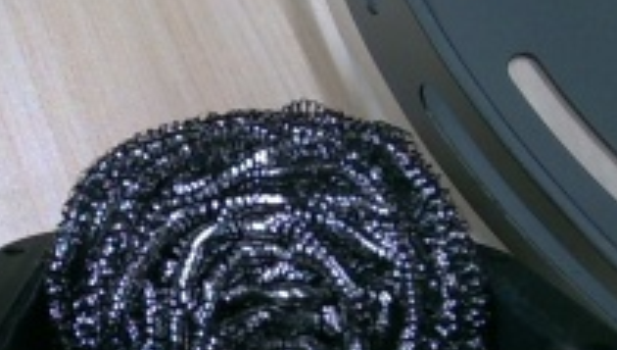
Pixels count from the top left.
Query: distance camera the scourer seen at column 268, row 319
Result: 6.3 cm
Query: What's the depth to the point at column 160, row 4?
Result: 17.6 cm
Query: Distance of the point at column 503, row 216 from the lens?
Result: 15.8 cm
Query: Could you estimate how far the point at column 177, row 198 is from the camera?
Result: 6.5 cm
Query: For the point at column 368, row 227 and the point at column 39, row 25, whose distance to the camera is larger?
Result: the point at column 39, row 25
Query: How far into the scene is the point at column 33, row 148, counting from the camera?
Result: 16.8 cm
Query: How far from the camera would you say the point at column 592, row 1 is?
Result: 18.1 cm
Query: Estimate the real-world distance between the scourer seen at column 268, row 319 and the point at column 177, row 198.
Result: 1.5 cm
